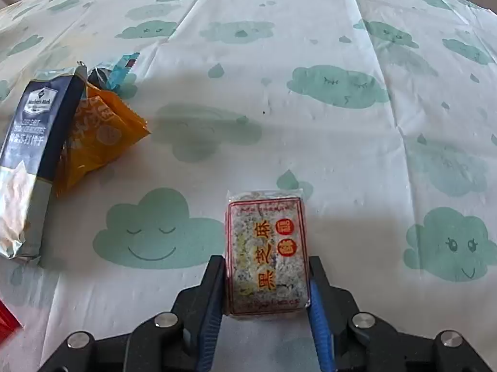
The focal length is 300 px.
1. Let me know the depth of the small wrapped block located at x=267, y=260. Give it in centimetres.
Approx. 10.7 centimetres
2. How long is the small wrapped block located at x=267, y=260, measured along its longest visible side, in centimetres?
Approx. 4.7 centimetres
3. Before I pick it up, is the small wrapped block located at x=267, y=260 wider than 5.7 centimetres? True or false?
False
